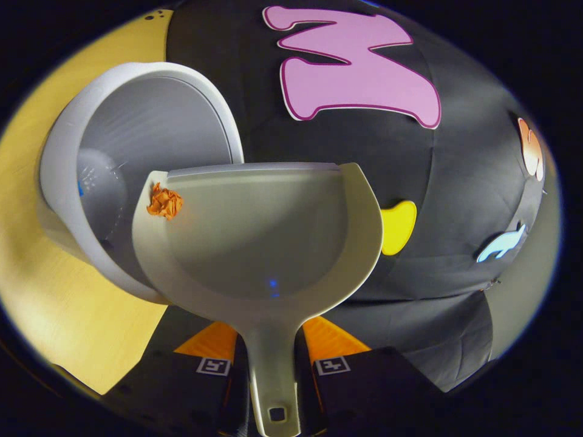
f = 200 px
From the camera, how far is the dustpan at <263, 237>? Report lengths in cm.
16.1 cm
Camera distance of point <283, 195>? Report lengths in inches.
6.6 in
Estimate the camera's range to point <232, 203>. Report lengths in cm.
16.1 cm
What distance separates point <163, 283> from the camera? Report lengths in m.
0.105 m
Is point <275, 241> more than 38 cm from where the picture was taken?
no
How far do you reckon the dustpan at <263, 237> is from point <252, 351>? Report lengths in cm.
10.3 cm
